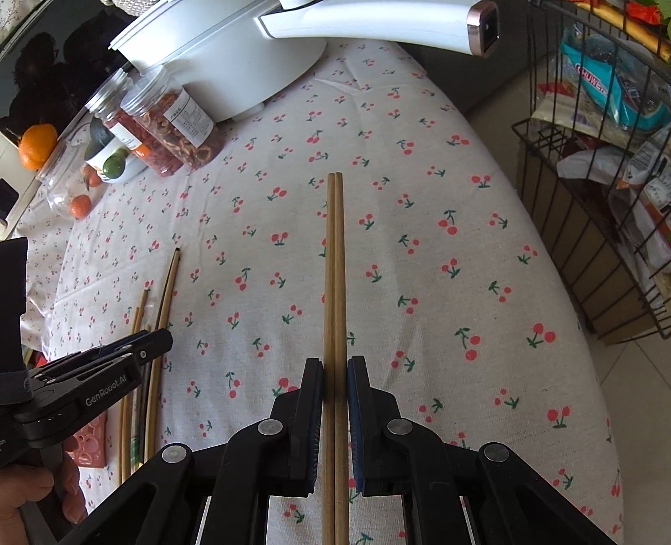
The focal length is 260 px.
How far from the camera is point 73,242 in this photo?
37.3cm

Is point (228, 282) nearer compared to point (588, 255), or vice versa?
point (228, 282)

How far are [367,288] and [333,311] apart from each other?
5.5 centimetres

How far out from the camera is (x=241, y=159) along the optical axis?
0.915 ft

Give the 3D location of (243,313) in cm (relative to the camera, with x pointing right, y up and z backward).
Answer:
(-6.6, -2.2, -20.9)

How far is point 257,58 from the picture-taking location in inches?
9.52

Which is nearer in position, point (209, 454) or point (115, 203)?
point (209, 454)

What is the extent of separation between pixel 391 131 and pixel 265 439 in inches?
9.31

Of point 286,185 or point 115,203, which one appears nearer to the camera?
point 286,185

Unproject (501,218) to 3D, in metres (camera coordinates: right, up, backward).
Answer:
(0.102, 0.039, -0.168)

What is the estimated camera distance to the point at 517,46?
1.645 feet

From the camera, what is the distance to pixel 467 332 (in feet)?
0.50

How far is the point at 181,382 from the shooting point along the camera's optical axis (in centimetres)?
20.4

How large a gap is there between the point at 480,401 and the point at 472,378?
0.043 ft

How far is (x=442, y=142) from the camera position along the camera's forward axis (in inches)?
8.16

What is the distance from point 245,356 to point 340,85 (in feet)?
0.90

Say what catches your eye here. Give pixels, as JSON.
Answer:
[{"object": "wire rack", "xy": [595, 176]}]

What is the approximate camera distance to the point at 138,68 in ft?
0.72
